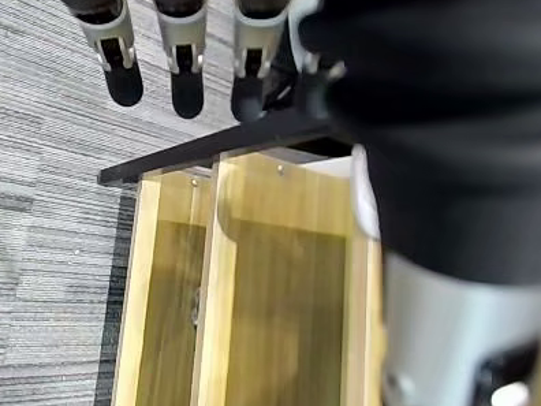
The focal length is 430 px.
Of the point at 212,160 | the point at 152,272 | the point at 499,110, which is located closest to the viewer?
the point at 499,110

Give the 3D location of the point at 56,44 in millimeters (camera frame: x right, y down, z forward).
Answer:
(-326, -242, 626)

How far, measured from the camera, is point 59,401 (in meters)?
0.62

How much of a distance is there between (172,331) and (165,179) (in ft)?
0.71

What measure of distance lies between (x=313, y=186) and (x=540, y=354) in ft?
1.60

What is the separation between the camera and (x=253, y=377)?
477mm

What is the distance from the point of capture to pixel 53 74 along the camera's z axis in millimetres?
623

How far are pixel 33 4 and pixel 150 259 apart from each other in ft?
1.36

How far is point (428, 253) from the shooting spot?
58mm

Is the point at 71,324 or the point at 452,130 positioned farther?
the point at 71,324

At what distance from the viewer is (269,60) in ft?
0.49

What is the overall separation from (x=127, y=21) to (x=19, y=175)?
556 mm

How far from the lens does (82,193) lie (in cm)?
64.8

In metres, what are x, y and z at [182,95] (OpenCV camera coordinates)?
(-0.036, -0.044, 0.171)

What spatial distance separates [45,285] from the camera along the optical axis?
0.61 m

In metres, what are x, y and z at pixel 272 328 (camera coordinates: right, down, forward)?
(0.002, 0.144, 0.499)

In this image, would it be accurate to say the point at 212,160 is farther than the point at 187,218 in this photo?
No

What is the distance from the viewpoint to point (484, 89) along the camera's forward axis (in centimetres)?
4.7

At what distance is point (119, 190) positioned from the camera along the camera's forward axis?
68.7 centimetres

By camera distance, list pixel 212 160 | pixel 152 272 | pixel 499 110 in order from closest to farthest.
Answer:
pixel 499 110
pixel 212 160
pixel 152 272

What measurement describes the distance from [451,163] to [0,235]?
0.66 metres

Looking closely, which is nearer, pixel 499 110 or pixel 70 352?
pixel 499 110

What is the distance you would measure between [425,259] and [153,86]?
74.0 centimetres
